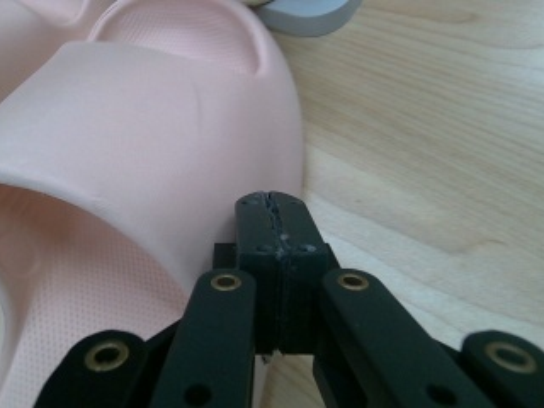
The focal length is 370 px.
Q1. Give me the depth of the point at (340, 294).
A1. 0.070 m

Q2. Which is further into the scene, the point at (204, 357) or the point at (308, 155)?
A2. the point at (308, 155)

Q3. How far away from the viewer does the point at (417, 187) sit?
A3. 0.152 m

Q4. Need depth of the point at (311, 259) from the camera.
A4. 0.078 m

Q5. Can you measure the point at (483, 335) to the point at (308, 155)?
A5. 0.112 m

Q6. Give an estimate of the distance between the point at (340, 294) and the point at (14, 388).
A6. 0.133 m

